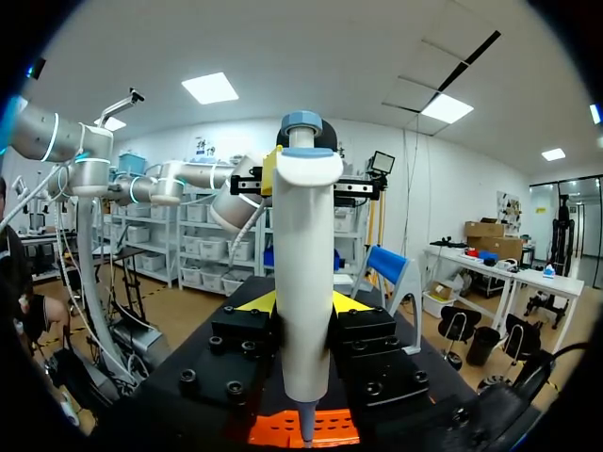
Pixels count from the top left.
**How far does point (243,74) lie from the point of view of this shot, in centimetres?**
Around 171 cm.

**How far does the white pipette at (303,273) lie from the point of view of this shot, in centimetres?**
Around 11 cm.

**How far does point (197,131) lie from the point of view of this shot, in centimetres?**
Around 278 cm.

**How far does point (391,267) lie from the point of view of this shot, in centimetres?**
Around 47 cm.

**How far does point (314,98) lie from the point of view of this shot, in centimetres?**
Around 223 cm.

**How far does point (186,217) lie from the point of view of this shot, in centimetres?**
Around 250 cm.

